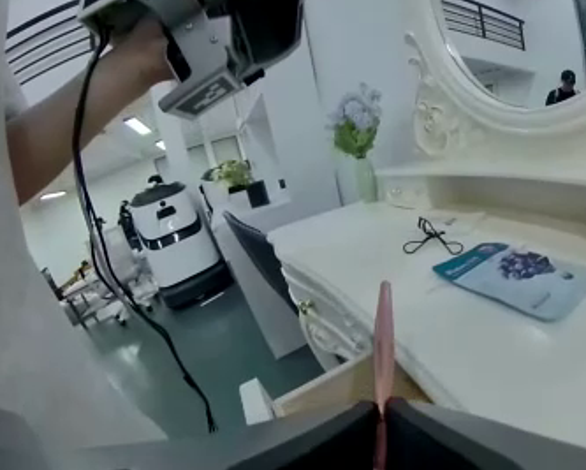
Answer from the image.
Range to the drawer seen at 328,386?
About 25.3 centimetres.
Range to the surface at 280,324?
About 130.1 centimetres.
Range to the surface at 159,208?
About 245.0 centimetres.
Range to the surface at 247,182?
About 150.6 centimetres.
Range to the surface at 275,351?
About 135.6 centimetres.
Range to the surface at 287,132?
About 121.6 centimetres.
